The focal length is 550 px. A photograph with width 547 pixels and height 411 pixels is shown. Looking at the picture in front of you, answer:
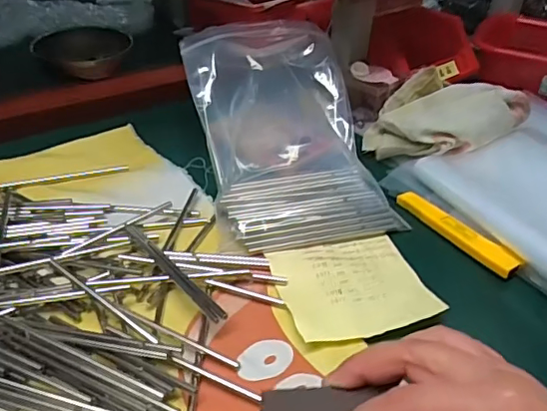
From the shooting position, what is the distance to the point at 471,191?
46.6 centimetres

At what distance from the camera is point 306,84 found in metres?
0.521

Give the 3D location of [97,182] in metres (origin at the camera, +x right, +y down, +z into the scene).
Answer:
(-0.156, -0.021, 0.490)

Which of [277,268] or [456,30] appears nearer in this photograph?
[277,268]

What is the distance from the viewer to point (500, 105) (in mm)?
493

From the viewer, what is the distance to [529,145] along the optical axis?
1.600 ft

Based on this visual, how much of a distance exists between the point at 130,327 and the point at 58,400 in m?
0.060

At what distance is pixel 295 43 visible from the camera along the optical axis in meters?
0.538

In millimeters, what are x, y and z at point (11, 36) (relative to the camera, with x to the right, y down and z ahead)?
(-344, -222, 728)

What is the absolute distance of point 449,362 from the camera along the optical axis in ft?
0.834

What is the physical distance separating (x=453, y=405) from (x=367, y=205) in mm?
227

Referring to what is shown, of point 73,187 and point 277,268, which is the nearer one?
point 277,268

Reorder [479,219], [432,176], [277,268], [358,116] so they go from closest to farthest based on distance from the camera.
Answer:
1. [277,268]
2. [479,219]
3. [432,176]
4. [358,116]

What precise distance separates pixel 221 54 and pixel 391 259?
251 millimetres

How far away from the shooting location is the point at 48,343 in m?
0.339

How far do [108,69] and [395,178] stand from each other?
341 mm

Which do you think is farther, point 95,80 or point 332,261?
point 95,80

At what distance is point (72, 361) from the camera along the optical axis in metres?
0.330

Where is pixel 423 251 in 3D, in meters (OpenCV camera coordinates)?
(0.119, 0.037, 0.438)

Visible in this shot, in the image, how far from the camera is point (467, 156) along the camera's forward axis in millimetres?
498

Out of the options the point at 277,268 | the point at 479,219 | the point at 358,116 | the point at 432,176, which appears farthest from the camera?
the point at 358,116

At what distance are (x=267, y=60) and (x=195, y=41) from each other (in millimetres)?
70

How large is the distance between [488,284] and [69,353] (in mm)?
292
